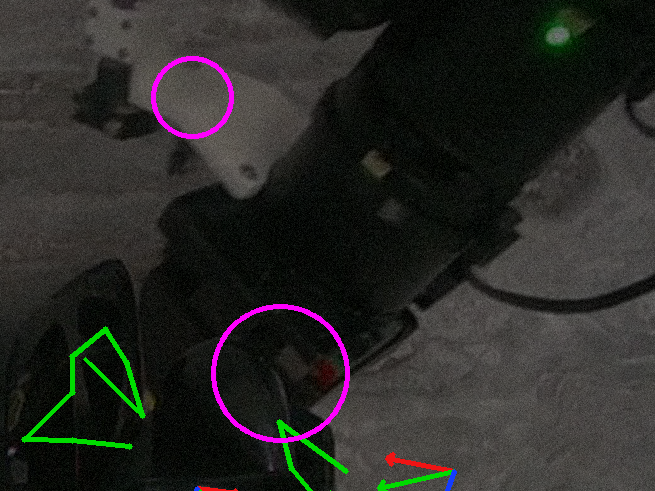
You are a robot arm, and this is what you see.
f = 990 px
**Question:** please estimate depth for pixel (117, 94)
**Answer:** Estimated at 29 cm.

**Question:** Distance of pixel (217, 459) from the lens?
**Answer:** Estimated at 8 cm.

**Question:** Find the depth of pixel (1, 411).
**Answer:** 6 cm or so.

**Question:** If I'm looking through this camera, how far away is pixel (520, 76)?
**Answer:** The camera is 23 cm from pixel (520, 76).

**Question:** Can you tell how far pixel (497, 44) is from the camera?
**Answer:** Pixel (497, 44) sits about 23 cm away.

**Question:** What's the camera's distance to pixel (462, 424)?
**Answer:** Maybe 40 cm.

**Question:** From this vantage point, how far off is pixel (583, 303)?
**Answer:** It's 46 cm away.

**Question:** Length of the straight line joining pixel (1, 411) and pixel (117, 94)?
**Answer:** The distance is about 24 cm.

